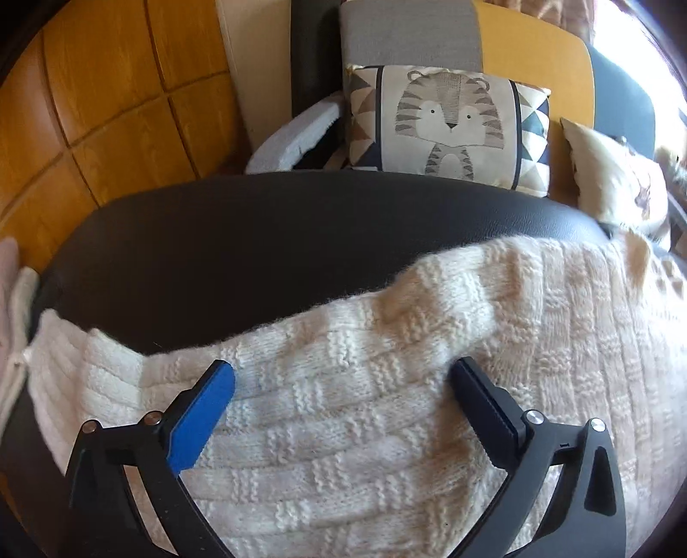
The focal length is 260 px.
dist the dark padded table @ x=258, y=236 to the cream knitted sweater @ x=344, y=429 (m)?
0.149 m
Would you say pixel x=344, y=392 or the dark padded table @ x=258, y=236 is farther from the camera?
the dark padded table @ x=258, y=236
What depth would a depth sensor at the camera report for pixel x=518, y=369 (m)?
0.091 m
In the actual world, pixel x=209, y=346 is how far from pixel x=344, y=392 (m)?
0.080 m
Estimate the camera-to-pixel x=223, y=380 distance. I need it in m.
0.102 m
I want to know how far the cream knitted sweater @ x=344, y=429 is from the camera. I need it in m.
0.097 m
